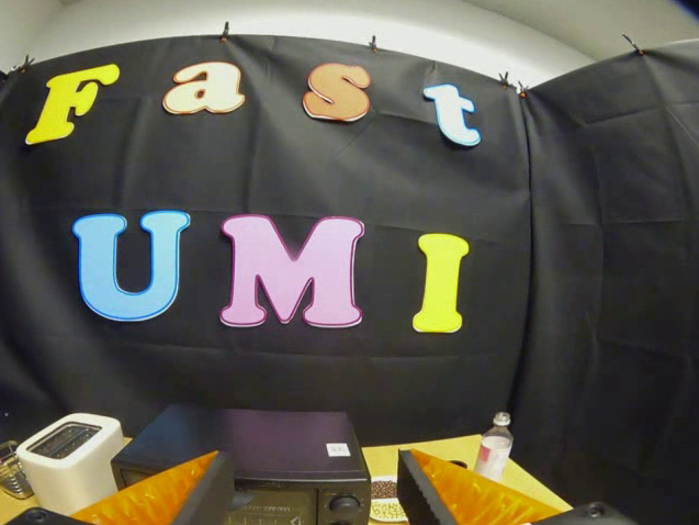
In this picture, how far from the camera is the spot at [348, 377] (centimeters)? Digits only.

88.8

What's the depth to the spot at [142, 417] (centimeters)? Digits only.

72.6

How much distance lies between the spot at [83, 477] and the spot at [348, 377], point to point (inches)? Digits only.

27.0

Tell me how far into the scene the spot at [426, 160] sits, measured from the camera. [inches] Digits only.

40.8

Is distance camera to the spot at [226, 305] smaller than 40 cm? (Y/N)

N

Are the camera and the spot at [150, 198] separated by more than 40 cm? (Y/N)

Y

